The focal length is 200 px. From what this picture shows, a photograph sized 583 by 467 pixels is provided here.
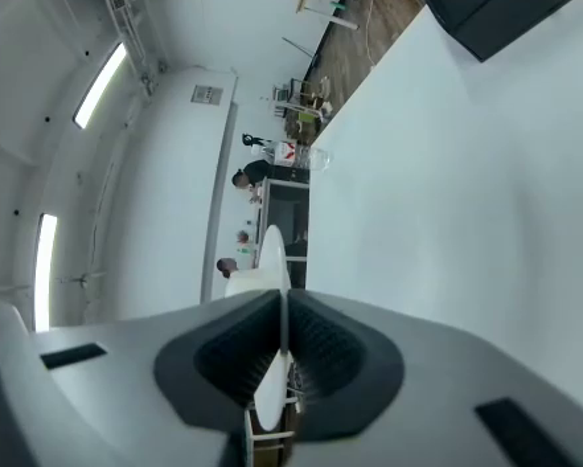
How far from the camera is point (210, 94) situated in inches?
111.65

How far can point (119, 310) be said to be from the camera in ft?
7.588

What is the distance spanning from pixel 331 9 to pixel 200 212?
3.534 metres

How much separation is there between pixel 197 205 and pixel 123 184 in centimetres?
123.2

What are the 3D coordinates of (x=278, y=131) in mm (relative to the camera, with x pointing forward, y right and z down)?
(3216, -227, -1786)

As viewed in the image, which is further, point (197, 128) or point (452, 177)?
point (197, 128)

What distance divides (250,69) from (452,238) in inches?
162.19

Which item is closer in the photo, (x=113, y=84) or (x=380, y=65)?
(x=380, y=65)

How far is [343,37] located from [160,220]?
3522mm

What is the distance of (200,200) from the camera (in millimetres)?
2735

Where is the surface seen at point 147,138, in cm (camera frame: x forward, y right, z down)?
(251.3, -232.2, -143.0)

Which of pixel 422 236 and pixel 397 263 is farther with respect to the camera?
pixel 397 263

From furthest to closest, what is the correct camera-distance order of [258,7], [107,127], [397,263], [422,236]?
[107,127] > [258,7] > [397,263] > [422,236]

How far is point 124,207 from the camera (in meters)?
2.398

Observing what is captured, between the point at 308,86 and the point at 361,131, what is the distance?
11.259 ft

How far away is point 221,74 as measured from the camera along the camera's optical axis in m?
2.899

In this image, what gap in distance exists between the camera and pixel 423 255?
24.7 cm

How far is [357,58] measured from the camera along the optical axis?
1532mm

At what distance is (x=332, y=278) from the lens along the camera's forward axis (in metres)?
0.500

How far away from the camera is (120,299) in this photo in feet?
7.643

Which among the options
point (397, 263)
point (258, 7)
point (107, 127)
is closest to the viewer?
point (397, 263)

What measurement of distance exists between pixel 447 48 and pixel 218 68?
4165 mm

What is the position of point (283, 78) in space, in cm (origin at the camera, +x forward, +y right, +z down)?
(311.1, -13.3, -293.8)
